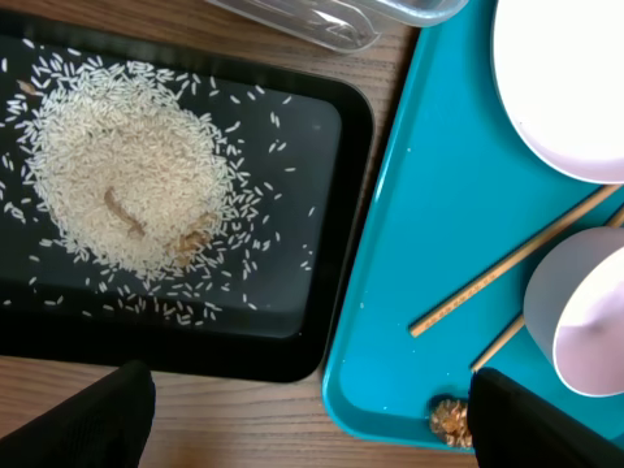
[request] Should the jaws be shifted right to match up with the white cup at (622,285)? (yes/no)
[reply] yes
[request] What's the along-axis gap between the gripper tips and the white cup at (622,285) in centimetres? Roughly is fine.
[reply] 20 centimetres
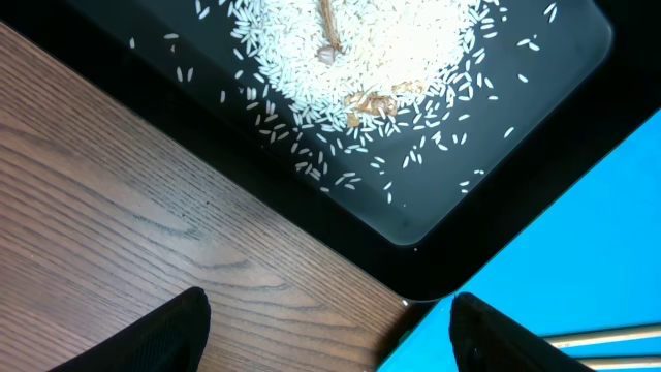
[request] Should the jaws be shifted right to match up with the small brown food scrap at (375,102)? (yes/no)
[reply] yes
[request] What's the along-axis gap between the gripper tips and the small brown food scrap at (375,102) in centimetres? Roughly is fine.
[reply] 11 centimetres
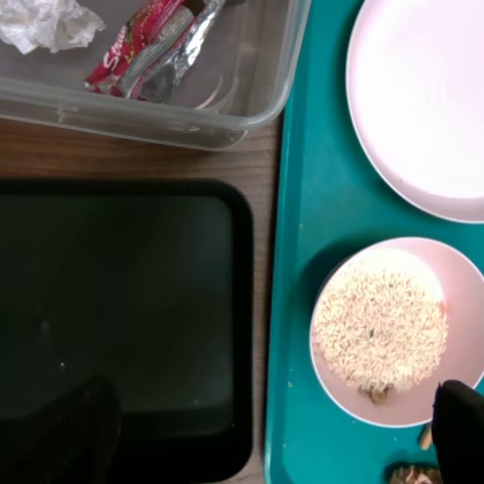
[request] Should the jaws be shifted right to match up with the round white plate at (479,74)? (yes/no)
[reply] yes
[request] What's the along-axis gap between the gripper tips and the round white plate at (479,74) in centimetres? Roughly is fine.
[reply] 25 centimetres
